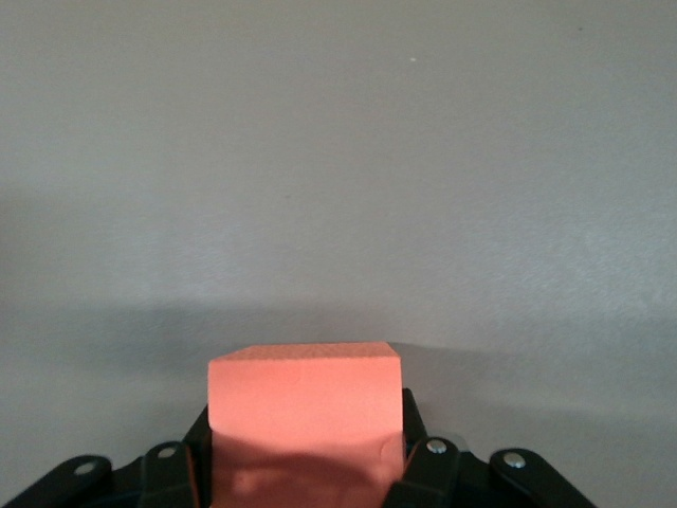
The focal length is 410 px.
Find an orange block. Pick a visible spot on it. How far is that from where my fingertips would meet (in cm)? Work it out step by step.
Where the fingertips would meet: pixel (314, 404), depth ≈ 16.4 cm
Orange block: pixel (307, 415), depth ≈ 12.1 cm
Forward = object depth - fingertip depth = 12.1 - 16.4 = -4.3 cm
Right of the fingertips ≈ 0.1 cm
Down from the fingertips ≈ -1.2 cm
Total distance = √(forward² + right² + down²) = √((-4.3)² + 0.1² + (-1.2)²) = 4.5 cm
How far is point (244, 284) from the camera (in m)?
0.202
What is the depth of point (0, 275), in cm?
22.1
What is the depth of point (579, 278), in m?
0.182
